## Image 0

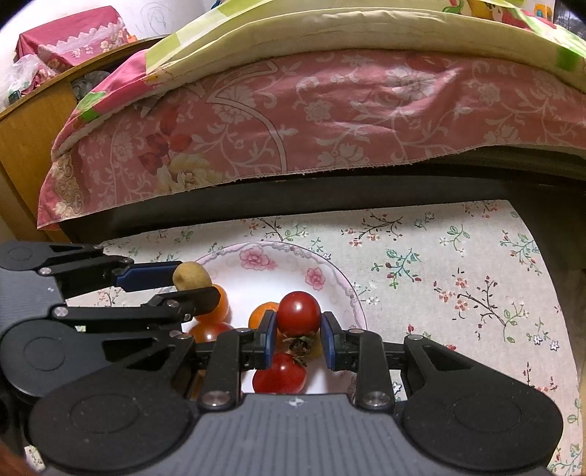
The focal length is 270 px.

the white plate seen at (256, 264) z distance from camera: 22.6 cm
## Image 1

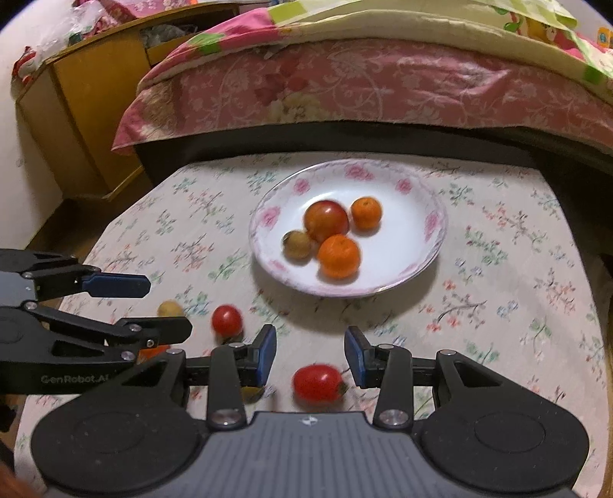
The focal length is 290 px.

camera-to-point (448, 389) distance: 6.4 cm
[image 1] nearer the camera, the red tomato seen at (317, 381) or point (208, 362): point (208, 362)
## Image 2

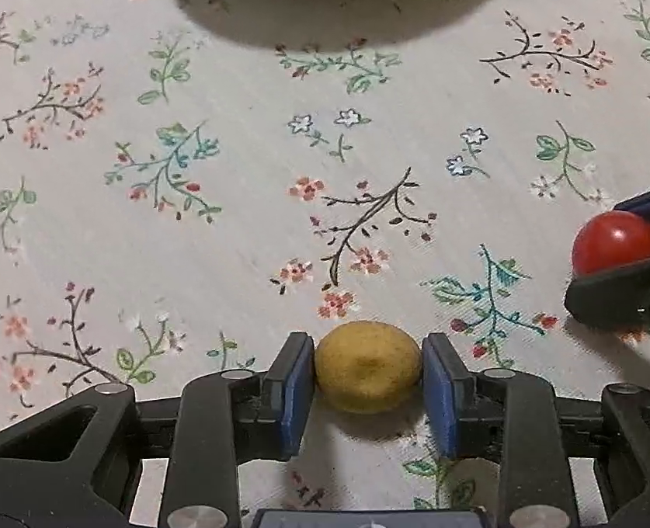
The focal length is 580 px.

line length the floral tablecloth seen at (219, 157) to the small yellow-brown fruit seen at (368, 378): 10.4 cm
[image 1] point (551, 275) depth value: 19.8 cm
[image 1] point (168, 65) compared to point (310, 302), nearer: point (310, 302)
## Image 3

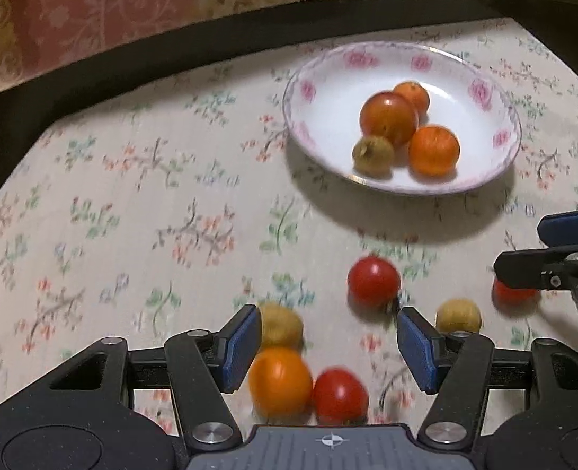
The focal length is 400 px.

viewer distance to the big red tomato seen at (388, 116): 24.9 cm
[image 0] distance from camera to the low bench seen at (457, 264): 19.6 cm
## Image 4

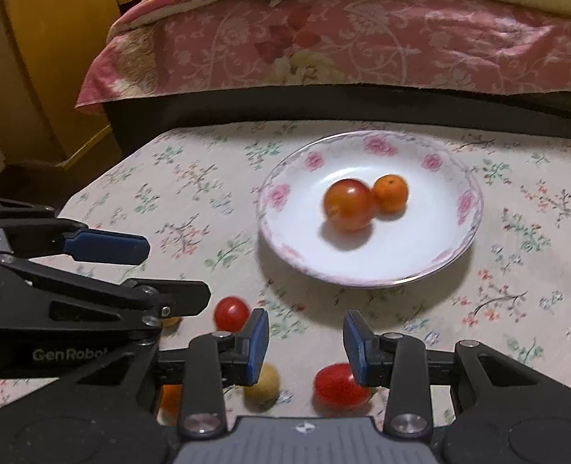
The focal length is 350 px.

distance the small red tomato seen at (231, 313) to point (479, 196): 19.9 cm
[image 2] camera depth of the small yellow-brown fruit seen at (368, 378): 14.6 cm
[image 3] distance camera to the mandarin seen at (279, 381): 17.0 cm
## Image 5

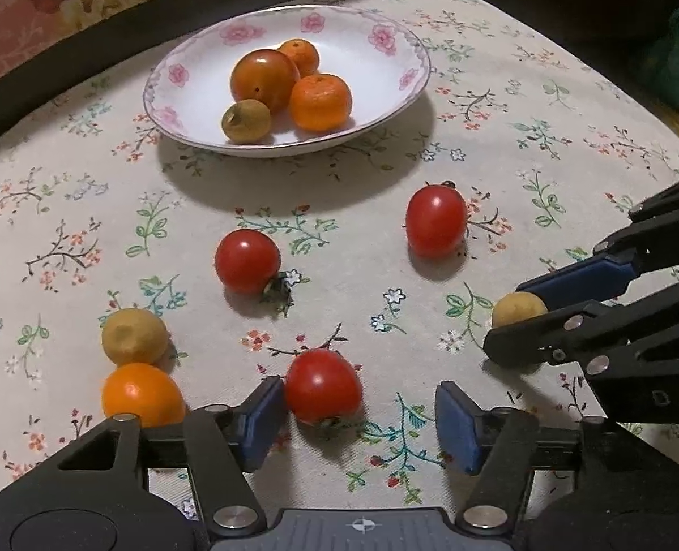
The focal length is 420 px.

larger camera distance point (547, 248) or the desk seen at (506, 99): the desk seen at (506, 99)
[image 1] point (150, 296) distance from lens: 26.5 cm
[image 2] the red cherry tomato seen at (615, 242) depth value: 14.7 cm
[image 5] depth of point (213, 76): 26.5 cm
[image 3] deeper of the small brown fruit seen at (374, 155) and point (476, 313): the small brown fruit seen at (374, 155)
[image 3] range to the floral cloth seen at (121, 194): 27.4 cm
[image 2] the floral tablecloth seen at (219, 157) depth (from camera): 20.8 cm
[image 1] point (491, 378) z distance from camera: 6.5 cm
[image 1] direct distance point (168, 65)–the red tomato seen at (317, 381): 48.6 cm
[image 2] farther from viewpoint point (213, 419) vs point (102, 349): point (102, 349)
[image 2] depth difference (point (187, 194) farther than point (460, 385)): 8.6 cm
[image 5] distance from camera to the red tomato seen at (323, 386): 13.7 cm
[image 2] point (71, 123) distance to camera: 22.5 cm
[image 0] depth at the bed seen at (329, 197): 25.9 cm
